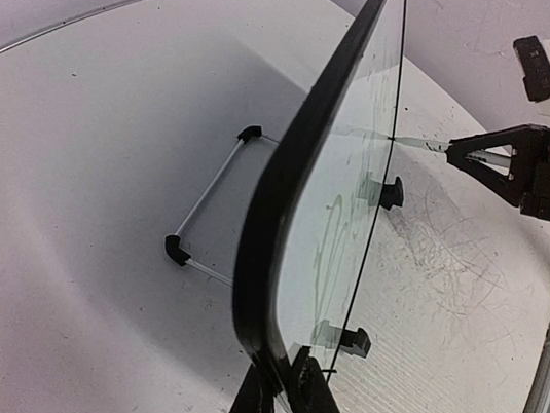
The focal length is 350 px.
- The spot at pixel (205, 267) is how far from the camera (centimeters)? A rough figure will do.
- 26cm from the camera.
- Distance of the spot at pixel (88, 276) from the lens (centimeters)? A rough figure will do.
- The camera is 23cm from the spot at pixel (88, 276).
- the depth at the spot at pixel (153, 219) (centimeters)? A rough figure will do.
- It's roughly 27cm from the lens.
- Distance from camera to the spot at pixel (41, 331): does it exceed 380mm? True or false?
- false
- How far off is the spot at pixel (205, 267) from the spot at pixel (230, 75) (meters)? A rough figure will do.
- Looks like 0.23m.
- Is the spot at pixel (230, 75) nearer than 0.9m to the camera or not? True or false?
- true
